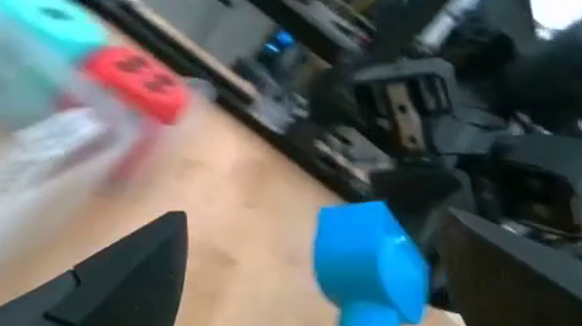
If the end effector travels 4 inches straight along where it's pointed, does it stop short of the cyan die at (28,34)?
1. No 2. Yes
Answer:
2
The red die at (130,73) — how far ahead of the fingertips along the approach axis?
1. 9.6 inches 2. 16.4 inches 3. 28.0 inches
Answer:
1
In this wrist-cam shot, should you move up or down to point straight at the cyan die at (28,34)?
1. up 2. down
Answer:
1
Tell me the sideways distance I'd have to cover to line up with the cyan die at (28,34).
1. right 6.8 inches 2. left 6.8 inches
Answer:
2
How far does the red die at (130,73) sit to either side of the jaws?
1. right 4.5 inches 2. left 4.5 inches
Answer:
2
